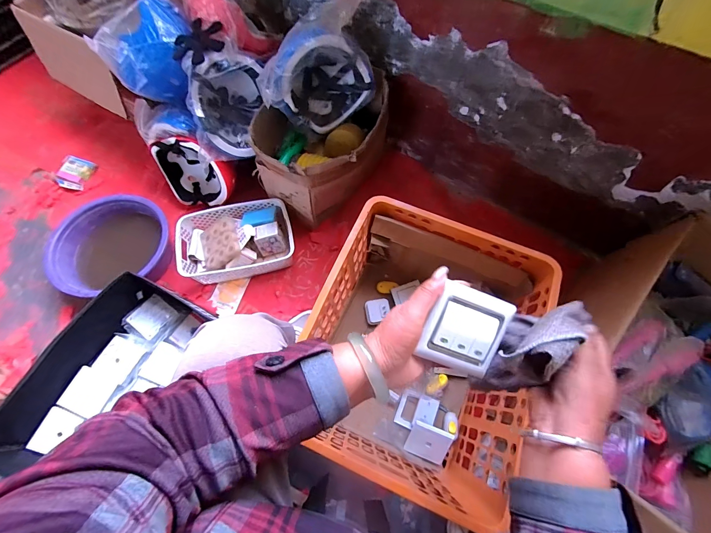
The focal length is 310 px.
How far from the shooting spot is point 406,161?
1.007 m

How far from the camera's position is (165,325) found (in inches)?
29.74

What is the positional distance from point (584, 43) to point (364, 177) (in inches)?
21.33

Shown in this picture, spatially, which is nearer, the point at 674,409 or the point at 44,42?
the point at 674,409

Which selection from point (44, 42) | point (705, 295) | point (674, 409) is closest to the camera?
point (674, 409)

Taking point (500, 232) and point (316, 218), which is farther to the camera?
point (500, 232)

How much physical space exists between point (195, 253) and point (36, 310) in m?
0.484

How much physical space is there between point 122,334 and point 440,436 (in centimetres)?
78.9

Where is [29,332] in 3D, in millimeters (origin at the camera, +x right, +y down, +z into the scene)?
(-884, 180, 832)

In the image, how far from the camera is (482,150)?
0.892 m

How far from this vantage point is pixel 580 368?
0.294 m

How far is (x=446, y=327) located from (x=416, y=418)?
487 millimetres

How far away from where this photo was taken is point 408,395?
73.7cm

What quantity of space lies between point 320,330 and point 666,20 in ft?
2.488

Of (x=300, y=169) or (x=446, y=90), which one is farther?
(x=446, y=90)

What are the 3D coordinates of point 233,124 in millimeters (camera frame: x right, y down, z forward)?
(-325, -380, 820)

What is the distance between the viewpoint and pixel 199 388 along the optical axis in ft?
0.895

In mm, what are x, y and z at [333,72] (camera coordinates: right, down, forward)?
(-56, -494, 783)

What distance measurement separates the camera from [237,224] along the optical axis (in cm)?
85.8

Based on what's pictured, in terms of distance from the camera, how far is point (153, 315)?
76.2 cm

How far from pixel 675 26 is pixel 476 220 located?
595 millimetres

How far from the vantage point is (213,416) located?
259mm

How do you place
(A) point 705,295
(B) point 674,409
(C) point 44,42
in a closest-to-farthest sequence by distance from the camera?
(B) point 674,409 < (A) point 705,295 < (C) point 44,42
